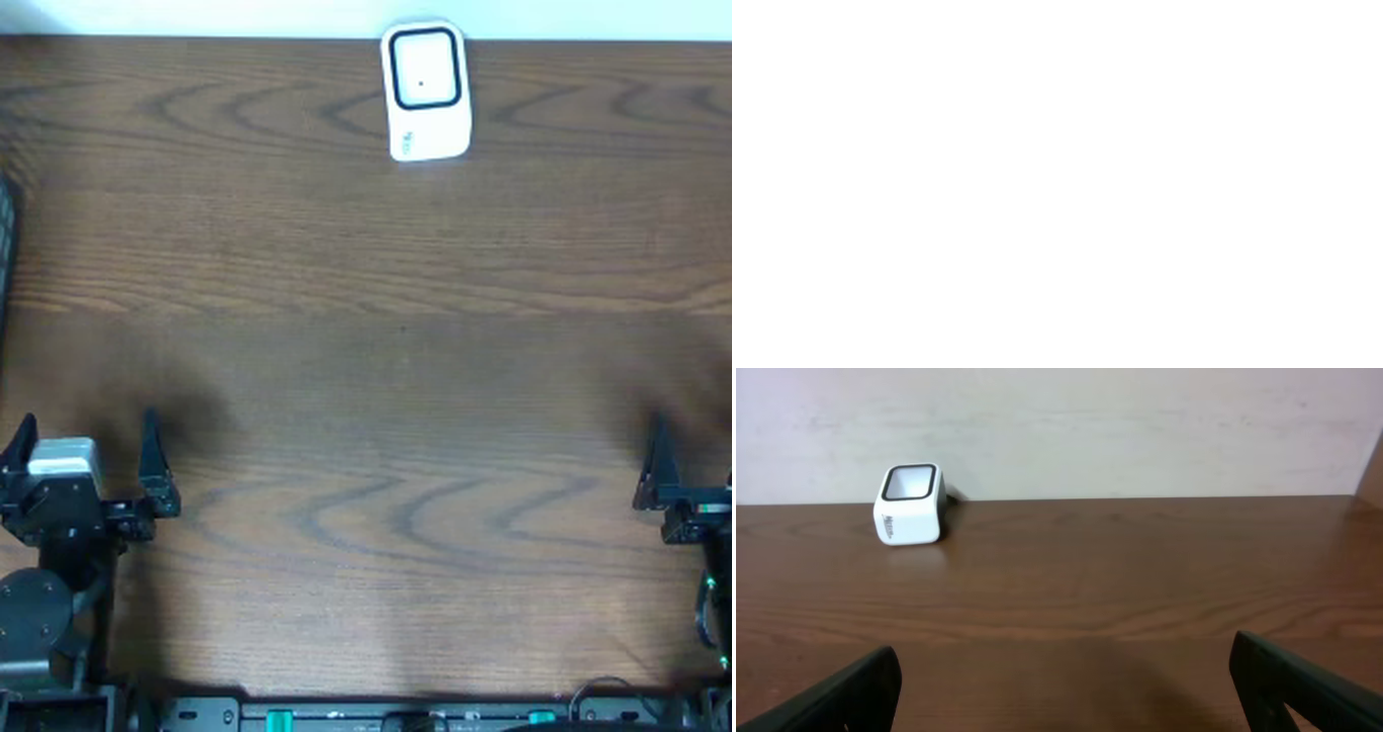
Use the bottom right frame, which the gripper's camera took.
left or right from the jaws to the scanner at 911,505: Left.
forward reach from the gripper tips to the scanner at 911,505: 36.8cm.
